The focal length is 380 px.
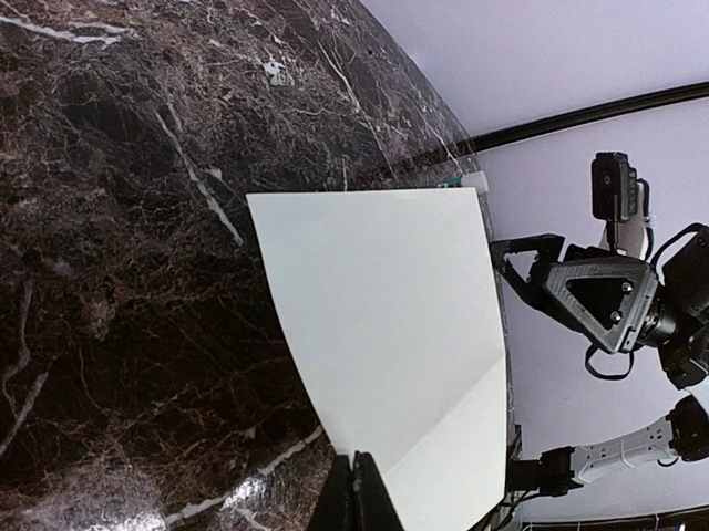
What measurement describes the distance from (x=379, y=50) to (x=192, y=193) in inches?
15.06

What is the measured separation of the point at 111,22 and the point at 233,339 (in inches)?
7.07

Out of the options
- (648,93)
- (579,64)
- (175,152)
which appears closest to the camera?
(175,152)

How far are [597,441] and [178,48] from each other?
101.1 centimetres

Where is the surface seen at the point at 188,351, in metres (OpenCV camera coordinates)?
(-0.072, 0.039, 0.162)

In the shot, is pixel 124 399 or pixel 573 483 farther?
pixel 573 483

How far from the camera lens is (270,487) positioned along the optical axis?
0.182 metres

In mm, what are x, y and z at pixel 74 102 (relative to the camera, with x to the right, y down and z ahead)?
(-119, -72, 127)

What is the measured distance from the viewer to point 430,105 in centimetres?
59.2

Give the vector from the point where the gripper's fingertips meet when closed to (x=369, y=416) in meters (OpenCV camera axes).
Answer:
(0.005, -0.005, 0.025)

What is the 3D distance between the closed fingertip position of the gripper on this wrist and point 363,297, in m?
0.052

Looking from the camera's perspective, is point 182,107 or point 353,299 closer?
point 353,299

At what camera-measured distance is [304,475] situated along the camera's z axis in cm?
20.4

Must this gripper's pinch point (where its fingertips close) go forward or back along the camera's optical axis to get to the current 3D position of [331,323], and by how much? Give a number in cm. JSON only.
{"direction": "forward", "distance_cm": 2.1}

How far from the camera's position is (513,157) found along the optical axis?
895 millimetres

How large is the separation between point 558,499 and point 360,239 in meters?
0.987

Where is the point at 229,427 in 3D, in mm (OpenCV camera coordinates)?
(-57, 79, 170)

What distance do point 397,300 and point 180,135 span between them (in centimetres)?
13.9

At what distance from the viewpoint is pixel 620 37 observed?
1.628ft

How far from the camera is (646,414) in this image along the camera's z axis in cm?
63.1

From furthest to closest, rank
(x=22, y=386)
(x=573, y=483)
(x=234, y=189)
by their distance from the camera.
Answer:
1. (x=573, y=483)
2. (x=234, y=189)
3. (x=22, y=386)

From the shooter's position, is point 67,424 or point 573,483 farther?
point 573,483

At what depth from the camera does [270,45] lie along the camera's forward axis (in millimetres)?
252

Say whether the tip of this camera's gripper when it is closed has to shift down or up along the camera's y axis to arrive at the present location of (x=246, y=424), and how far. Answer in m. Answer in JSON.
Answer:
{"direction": "down", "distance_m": 0.027}

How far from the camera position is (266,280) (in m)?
0.212

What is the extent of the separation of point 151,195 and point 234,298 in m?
0.067

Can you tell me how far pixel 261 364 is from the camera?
19.7 cm
